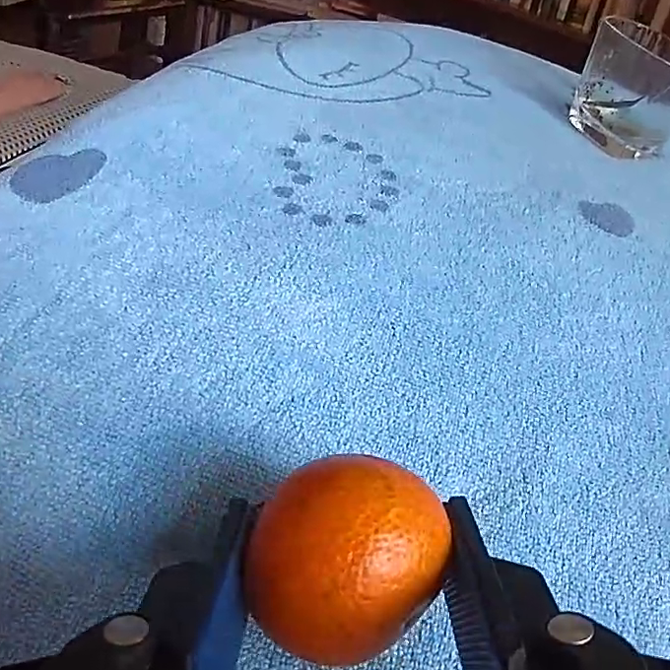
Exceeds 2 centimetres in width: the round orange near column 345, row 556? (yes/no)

Yes.

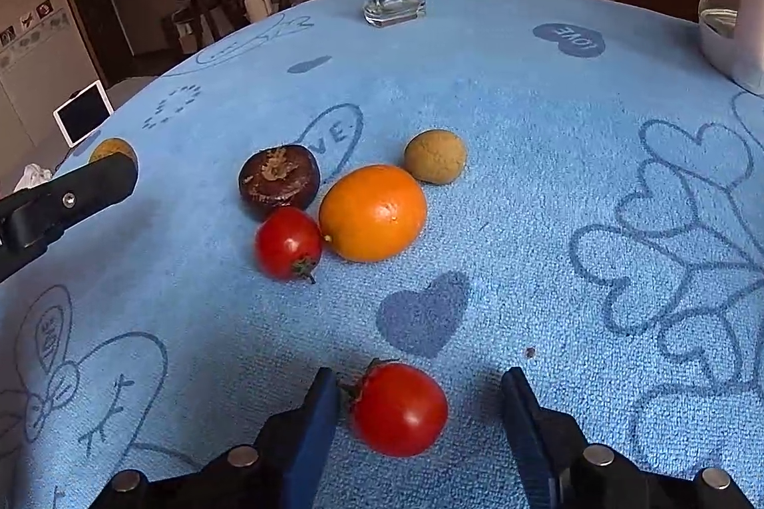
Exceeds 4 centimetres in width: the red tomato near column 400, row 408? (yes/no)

No.

